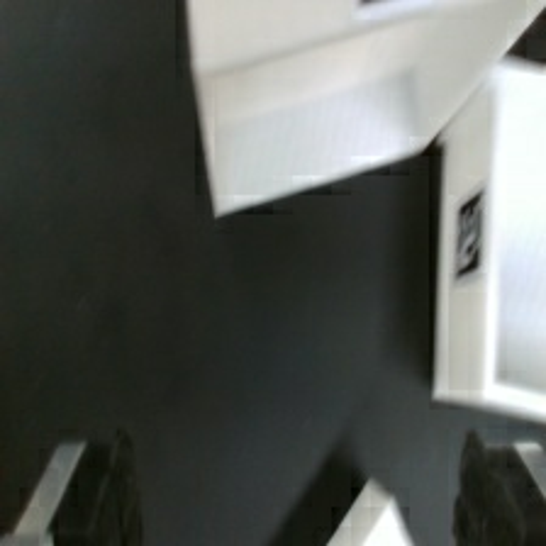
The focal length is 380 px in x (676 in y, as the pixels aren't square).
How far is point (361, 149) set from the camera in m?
0.21

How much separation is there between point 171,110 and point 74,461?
142mm

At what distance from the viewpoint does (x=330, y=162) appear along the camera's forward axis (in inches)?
8.10

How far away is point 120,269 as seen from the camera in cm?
19.3

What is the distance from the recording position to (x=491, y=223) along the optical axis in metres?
0.17

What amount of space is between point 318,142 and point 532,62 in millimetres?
130

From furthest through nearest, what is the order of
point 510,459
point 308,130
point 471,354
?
point 308,130, point 471,354, point 510,459

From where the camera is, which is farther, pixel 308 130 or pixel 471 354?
pixel 308 130

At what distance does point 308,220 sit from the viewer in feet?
0.67

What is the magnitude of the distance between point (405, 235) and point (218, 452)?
0.12m

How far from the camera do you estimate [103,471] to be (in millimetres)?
76

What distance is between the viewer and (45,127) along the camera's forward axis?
0.639 feet

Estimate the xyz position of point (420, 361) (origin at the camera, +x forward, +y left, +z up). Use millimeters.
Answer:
(202, -75, -28)

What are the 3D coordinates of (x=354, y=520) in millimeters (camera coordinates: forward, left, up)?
(182, -37, -67)

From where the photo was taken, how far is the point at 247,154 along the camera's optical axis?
20.2 centimetres

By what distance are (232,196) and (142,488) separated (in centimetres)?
9.2

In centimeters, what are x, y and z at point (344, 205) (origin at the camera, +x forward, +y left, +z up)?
(20.5, -3.6, 1.9)

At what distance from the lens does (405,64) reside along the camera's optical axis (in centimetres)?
20.2

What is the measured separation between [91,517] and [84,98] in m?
0.16

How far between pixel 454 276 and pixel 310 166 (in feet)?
0.26

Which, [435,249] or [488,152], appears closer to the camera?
[488,152]

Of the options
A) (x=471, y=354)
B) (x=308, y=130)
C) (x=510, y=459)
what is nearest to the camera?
(x=510, y=459)
